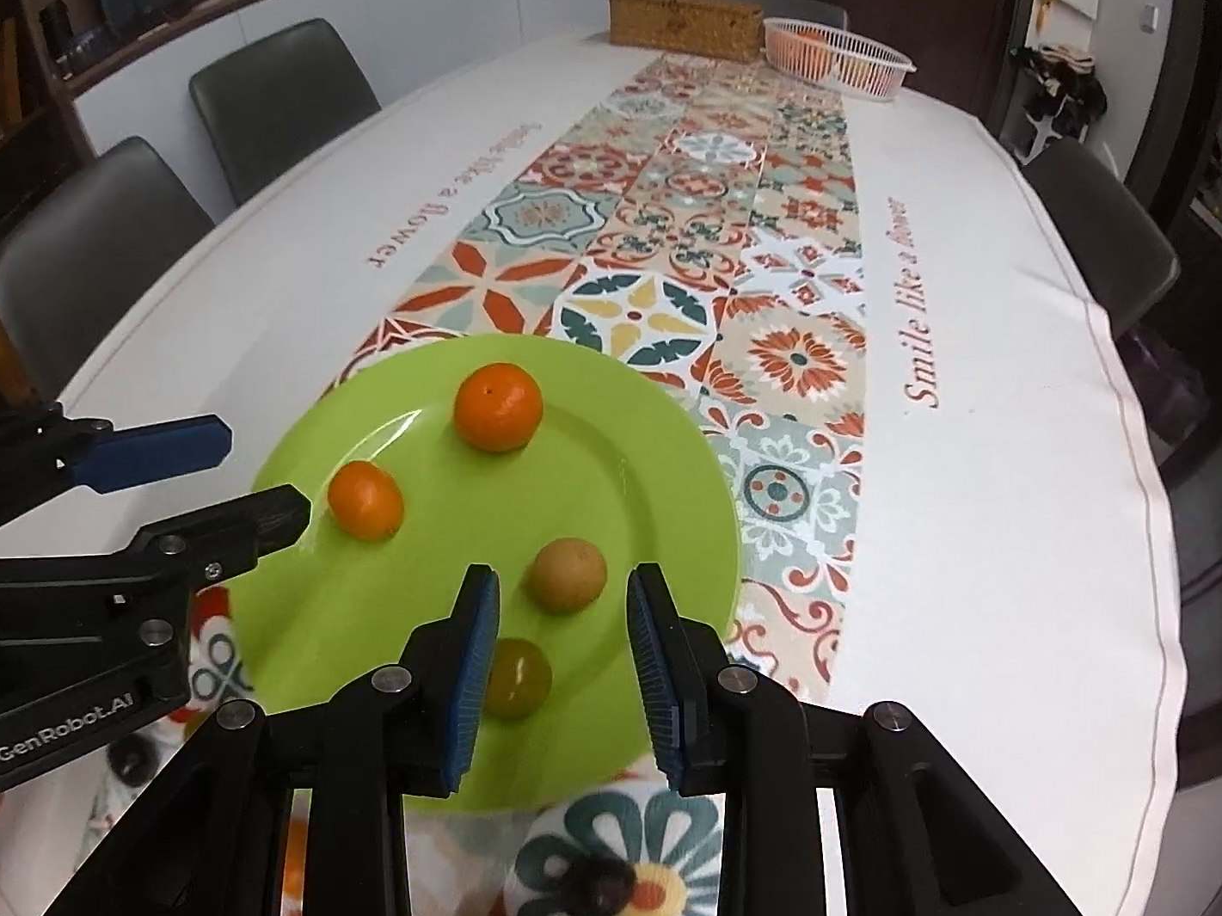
- What does the speckled tan-brown round fruit at (567, 573) measure across?
- approx. 0.031 meters
- For the brown round fruit at (519, 673) and the green plate, which is farther from the camera?
- the green plate
